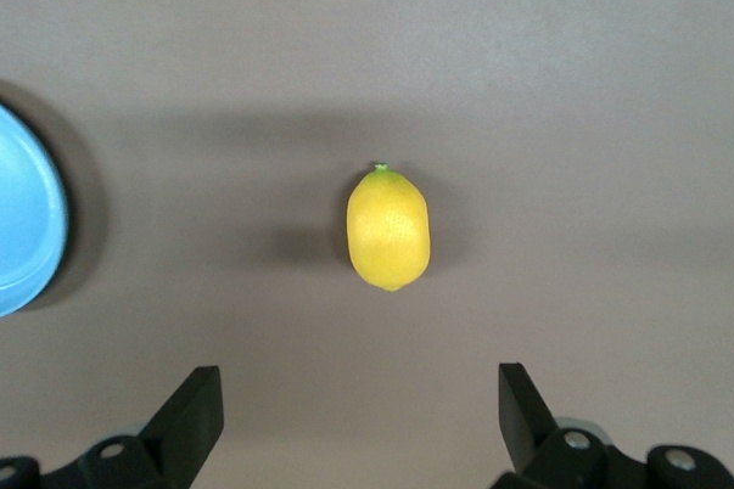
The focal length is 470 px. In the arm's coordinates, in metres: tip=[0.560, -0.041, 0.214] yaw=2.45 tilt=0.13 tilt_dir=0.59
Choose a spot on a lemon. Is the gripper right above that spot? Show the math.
Lemon: at (387, 228)
Where the gripper would land: (382, 233)
Gap right in the image ≈ 0.003 m
Gap up in the image ≈ 0.004 m
Image right, in the arm's axes = (cos(yaw), sin(yaw)) = (cos(2.45), sin(2.45)) = (-0.770, 0.638)
Image up, in the arm's axes = (-sin(yaw), cos(yaw)) = (-0.638, -0.770)
Move = gap right · image right + gap up · image up = 0.003 · (-0.770, 0.638) + 0.004 · (-0.638, -0.770) = (-0.005, -0.001) m
New position = tip + move = (0.560, -0.041) + (-0.005, -0.001) = (0.555, -0.042) m
Length of the move = √((-0.005)² + (-0.001)²) = 0.005 m
Lined up (within 0.02 m)? 0.005 < 0.02, so yes
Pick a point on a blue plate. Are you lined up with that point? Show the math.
Blue plate: at (33, 206)
Where the gripper would land: (382, 233)
Gap right in the image ≈ -0.279 m
Gap up in the image ≈ 0.006 m
Image right, in the arm's axes = (cos(yaw), sin(yaw)) = (cos(2.45), sin(2.45)) = (-0.770, 0.638)
Image up, in the arm's axes = (-sin(yaw), cos(yaw)) = (-0.638, -0.770)
Move = gap right · image right + gap up · image up = -0.279 · (-0.770, 0.638) + 0.006 · (-0.638, -0.770) = (0.211, -0.183) m
New position = tip + move = (0.560, -0.041) + (0.211, -0.183) = (0.771, -0.224) m
Length of the move = √(0.211² + (-0.183)²) = 0.279 m
Lined up (within 0.02 m)? 0.279 ≥ 0.02, so no
